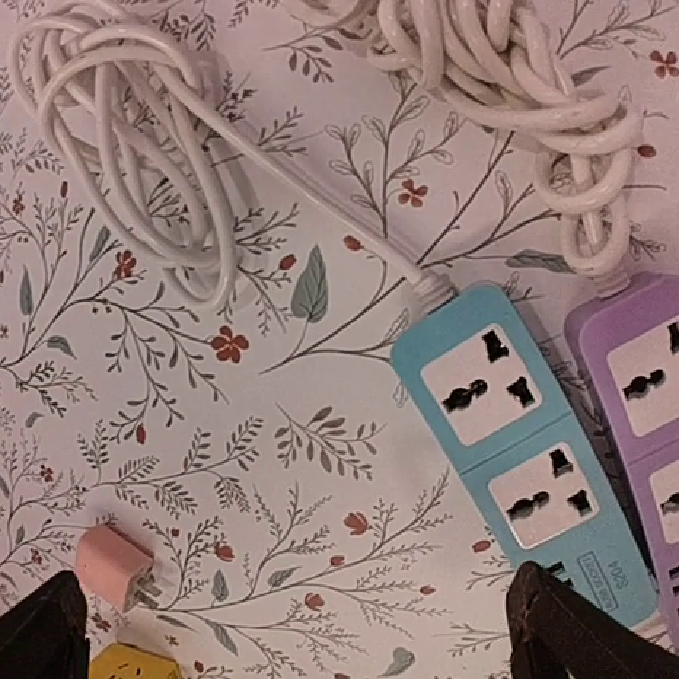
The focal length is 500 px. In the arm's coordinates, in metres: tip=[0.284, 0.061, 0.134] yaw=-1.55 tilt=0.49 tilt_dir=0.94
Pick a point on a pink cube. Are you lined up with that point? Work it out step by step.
Pink cube: at (111, 561)
Where the gripper would land: (409, 428)
Error right in the picture ≈ -0.162 m
Error up in the picture ≈ -0.095 m
Picture right, in the arm's axes = (cos(yaw), sin(yaw)) = (cos(-1.55), sin(-1.55)) = (0.021, -1.000)
Picture up, in the arm's axes = (-sin(yaw), cos(yaw)) = (1.000, 0.021)
Move = error right × picture right + error up × picture up = -0.162 × (0.021, -1.000) + (-0.095) × (1.000, 0.021) = (-0.098, 0.160) m
New position = tip + move = (0.284, 0.061) + (-0.098, 0.160) = (0.186, 0.221) m
Length of the move = √((-0.098)² + 0.160²) = 0.188 m
Lined up (within 0.02 m)? 0.188 ≥ 0.02, so no
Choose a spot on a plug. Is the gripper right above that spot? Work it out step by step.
Plug: at (487, 394)
Where the gripper would land: (409, 428)
Error right in the picture ≈ 0.033 m
Error up in the picture ≈ 0.024 m
Picture right, in the arm's axes = (cos(yaw), sin(yaw)) = (cos(-1.55), sin(-1.55)) = (0.021, -1.000)
Picture up, in the arm's axes = (-sin(yaw), cos(yaw)) = (1.000, 0.021)
Move = error right × picture right + error up × picture up = 0.033 × (0.021, -1.000) + 0.024 × (1.000, 0.021) = (0.025, -0.032) m
New position = tip + move = (0.284, 0.061) + (0.025, -0.032) = (0.309, 0.029) m
Length of the move = √(0.025² + (-0.032)²) = 0.041 m
Lined up (within 0.02 m)? 0.041 ≥ 0.02, so no
